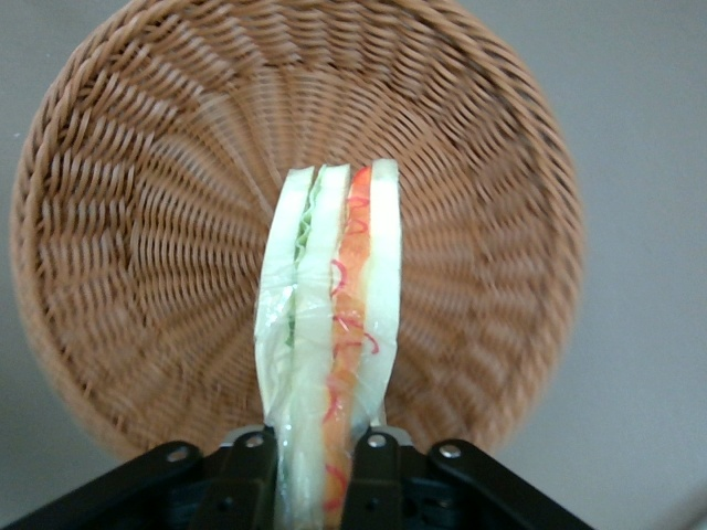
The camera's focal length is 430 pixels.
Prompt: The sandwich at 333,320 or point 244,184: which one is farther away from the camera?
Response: point 244,184

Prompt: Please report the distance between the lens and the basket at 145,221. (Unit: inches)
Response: 10.2 inches

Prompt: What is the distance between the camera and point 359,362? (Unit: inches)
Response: 5.2 inches

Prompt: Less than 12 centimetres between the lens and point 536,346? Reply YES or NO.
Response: NO

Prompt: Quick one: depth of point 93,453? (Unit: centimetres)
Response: 28.6 centimetres

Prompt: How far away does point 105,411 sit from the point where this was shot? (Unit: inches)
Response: 9.2 inches

